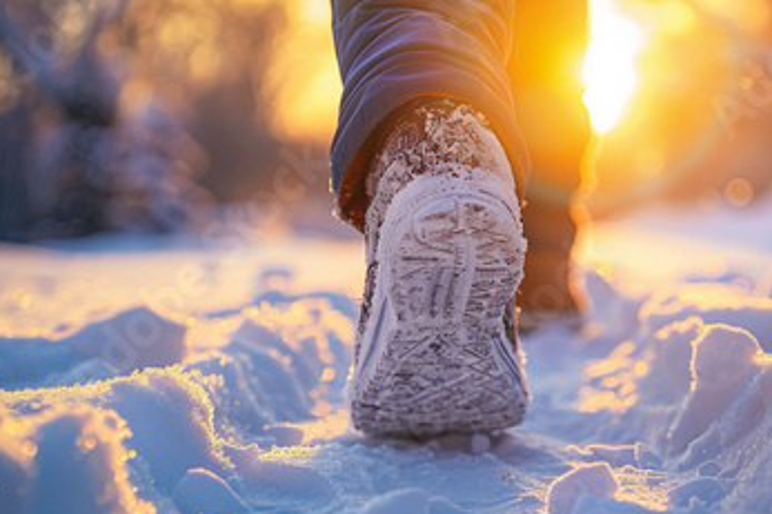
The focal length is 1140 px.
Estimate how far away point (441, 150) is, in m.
0.714
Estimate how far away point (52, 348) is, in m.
0.950
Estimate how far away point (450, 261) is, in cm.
70.1
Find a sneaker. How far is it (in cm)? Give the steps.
Location: (441, 285)
Endpoints: (432, 432), (446, 103)
Size in pixels = √((446 − 432)² + (432 − 103)²) = 329 px
Actual size ≈ 21.0 cm
Distance from the camera = focal length × actual size / size in pixels = 1140 × 21.0 / 329 = 72.8 cm
